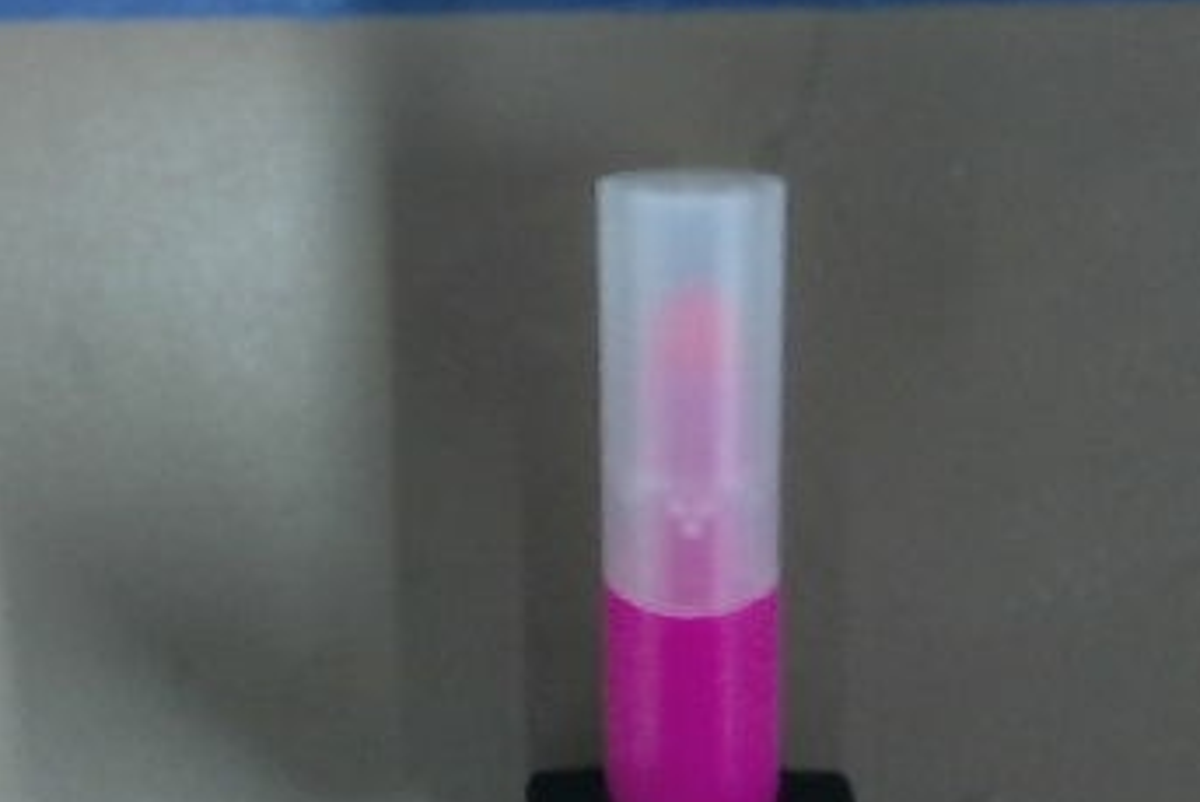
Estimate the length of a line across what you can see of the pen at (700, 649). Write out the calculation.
Real size ≈ 1.5 cm
Edge pixels: (606, 649), (774, 649)
Apparent size = 774 - 606 = 168 px
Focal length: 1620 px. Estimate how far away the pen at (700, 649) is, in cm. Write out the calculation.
Depth = focal length × real size / apparent size = 1620 × 1.5 / 168 = 14.5 cm
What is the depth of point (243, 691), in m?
0.153
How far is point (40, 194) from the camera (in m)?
0.143
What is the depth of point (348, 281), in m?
0.146
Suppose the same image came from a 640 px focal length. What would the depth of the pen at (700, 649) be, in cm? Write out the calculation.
Depth = focal length × real size / apparent size = 640 × 1.5 / 168 = 5.7 cm
